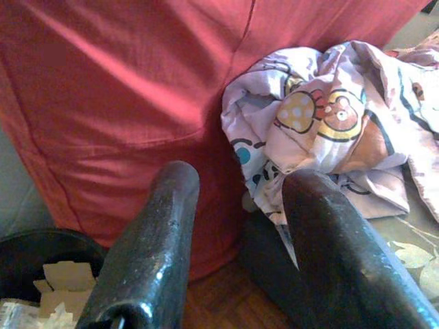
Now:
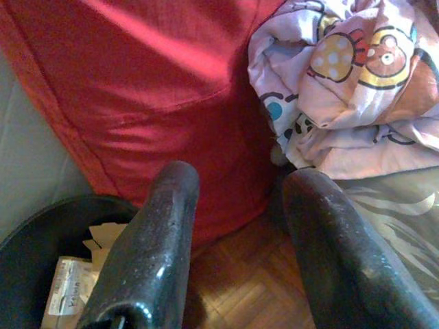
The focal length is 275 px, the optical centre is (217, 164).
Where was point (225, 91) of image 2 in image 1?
[197, 134]
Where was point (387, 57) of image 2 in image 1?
[341, 114]
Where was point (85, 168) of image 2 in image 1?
[48, 199]
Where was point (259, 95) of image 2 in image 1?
[230, 140]
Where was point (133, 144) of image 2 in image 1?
[101, 178]
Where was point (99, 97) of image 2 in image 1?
[72, 127]
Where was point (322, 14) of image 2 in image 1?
[288, 75]
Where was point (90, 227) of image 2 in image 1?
[45, 266]
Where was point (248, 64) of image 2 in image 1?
[221, 112]
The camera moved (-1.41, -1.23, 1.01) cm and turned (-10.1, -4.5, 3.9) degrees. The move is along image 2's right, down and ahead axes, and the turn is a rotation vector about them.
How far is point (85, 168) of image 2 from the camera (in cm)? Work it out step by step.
Match in image 1: (48, 199)
Lens distortion: small
With the camera's turn undone = (48, 199) rotated by (10.1, 4.5, -3.9) degrees = (79, 160)
Disparity in y = 160 - 168 = -8 px, too small to triangulate
Depth ≈ 42.2 cm
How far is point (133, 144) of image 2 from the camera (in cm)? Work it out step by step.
Match in image 1: (101, 178)
Lens distortion: small
With the camera's turn undone = (101, 178) rotated by (10.1, 4.5, -3.9) degrees = (125, 137)
Disparity in x = 125 - 133 = -8 px, too small to triangulate
Depth ≈ 38.6 cm
